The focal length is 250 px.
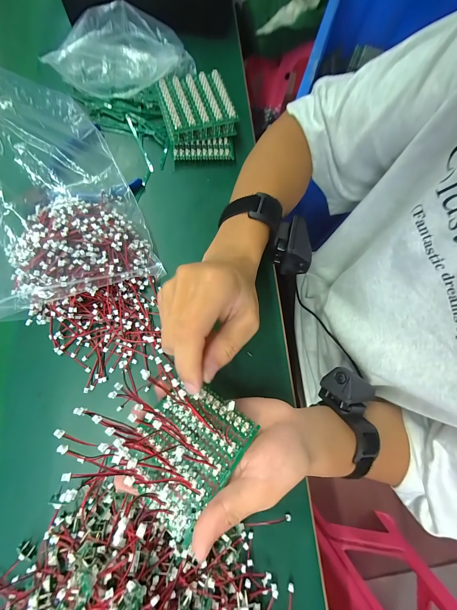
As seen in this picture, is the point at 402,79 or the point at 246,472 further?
the point at 402,79

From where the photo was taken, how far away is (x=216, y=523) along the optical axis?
0.151 metres

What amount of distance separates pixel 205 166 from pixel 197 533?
37.2 cm

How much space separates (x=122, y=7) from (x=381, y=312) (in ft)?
1.559

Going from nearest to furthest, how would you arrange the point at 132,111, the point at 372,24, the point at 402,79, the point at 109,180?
1. the point at 402,79
2. the point at 109,180
3. the point at 132,111
4. the point at 372,24

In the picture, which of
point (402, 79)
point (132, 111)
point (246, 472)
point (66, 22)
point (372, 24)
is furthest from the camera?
point (372, 24)

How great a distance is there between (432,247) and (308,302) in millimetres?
204

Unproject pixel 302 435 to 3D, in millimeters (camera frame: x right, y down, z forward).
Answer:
(60, 106, 200)

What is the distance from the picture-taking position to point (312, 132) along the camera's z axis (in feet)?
0.862

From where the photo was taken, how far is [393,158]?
0.246 meters

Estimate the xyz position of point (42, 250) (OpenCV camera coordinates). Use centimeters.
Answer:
(-17.4, -5.1, 23.0)

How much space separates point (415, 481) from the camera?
253mm

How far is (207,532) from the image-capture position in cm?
14.9

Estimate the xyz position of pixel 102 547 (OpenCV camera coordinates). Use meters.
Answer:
(-0.106, 0.205, 0.208)

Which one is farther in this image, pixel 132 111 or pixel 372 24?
pixel 372 24

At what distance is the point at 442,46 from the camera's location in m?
0.191

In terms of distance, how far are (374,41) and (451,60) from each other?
79.9cm

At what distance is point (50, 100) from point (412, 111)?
0.354 metres

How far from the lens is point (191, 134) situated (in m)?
0.318

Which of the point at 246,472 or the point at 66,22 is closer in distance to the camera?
the point at 246,472

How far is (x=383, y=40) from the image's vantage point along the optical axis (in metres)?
0.702

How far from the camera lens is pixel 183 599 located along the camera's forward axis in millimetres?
195

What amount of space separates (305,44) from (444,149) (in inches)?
43.76
